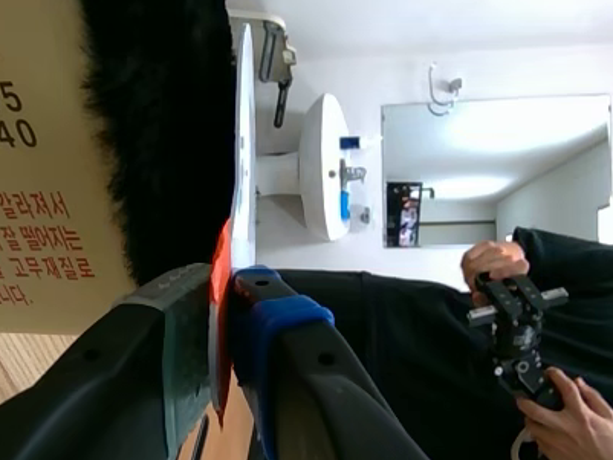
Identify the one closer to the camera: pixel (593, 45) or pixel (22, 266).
Pixel (22, 266)
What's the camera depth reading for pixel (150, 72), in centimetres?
12 centimetres
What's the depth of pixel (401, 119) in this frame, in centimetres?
241 centimetres
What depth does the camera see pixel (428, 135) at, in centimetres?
247 centimetres
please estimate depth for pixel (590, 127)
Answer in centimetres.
234 centimetres
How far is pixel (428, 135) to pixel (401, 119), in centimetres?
14 centimetres
